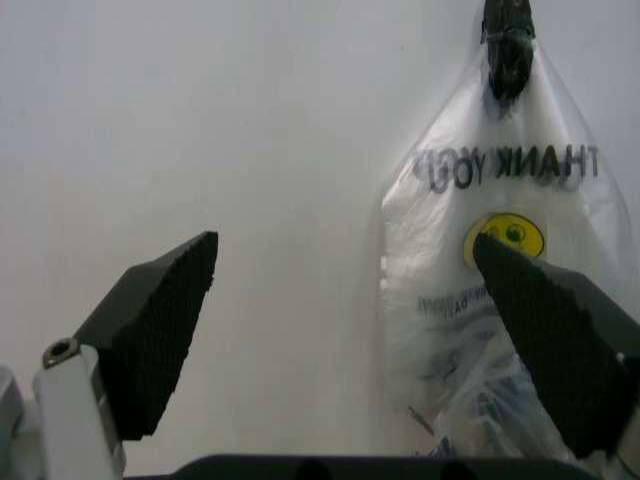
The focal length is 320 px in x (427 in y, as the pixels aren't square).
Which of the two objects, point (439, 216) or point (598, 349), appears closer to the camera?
point (598, 349)

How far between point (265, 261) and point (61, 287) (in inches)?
11.06

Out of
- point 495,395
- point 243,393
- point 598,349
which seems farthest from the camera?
point 243,393

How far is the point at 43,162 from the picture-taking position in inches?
16.00

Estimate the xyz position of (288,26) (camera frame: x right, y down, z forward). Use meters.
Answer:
(-0.034, -0.198, 0.395)

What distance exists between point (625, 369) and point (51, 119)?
0.530 metres

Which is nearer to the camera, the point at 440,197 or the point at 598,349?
the point at 598,349

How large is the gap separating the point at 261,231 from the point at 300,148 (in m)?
0.100

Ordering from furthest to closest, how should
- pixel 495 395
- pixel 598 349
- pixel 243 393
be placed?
pixel 243 393 → pixel 495 395 → pixel 598 349

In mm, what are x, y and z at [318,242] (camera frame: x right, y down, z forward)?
(3, 1, 455)

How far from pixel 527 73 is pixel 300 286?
362 mm

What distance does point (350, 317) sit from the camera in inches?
18.98

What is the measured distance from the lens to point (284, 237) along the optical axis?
1.475 feet

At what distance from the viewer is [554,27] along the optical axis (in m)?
0.420

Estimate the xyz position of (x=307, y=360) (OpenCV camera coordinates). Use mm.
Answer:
(-13, 136, 492)

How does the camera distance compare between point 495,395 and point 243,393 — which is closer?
point 495,395

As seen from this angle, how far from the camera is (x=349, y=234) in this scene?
1.494ft

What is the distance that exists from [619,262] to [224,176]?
19.67 inches

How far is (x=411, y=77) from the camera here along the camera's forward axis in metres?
0.418

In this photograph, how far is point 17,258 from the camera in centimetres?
42.8

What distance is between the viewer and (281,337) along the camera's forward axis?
0.481 m

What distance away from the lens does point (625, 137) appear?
0.460 metres

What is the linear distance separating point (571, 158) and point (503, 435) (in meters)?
0.266
